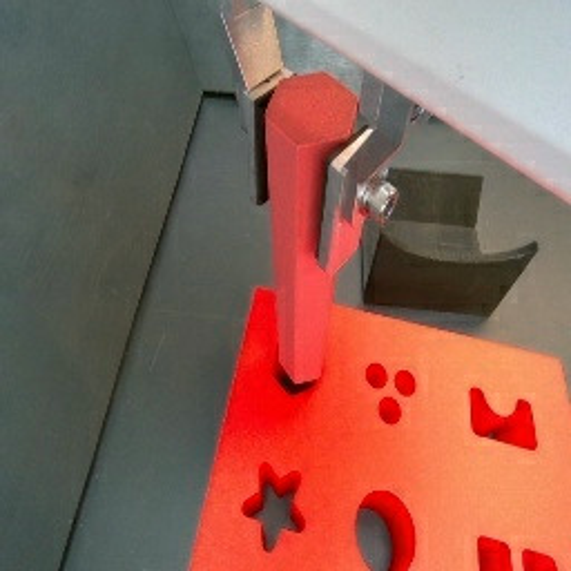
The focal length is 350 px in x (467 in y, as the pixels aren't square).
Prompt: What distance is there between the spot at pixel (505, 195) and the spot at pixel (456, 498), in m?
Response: 0.290 m.

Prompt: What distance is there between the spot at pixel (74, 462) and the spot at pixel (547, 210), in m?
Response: 0.489 m.

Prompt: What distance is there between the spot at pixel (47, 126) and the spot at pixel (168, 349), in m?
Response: 0.173 m.

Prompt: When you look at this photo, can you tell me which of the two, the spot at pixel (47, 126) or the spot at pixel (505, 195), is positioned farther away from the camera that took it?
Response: The spot at pixel (505, 195).

